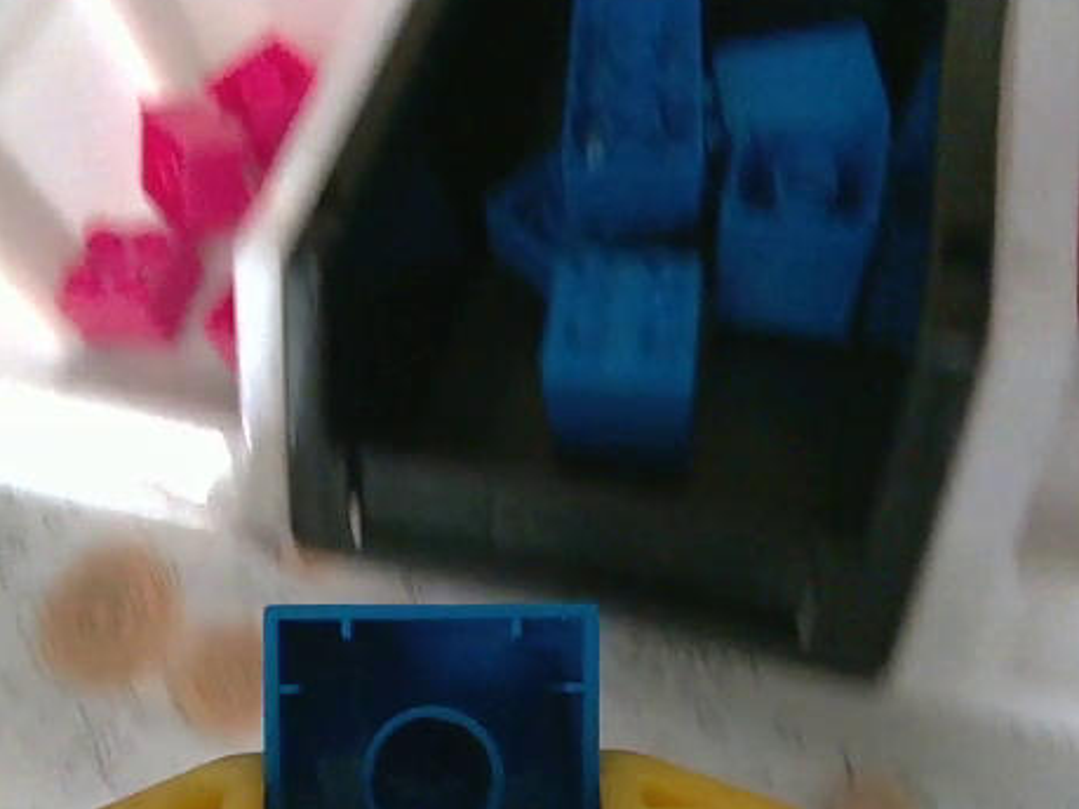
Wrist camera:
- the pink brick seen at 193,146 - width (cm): 3.7
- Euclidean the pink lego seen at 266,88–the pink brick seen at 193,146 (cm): 4.0
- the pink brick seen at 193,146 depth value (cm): 26.6
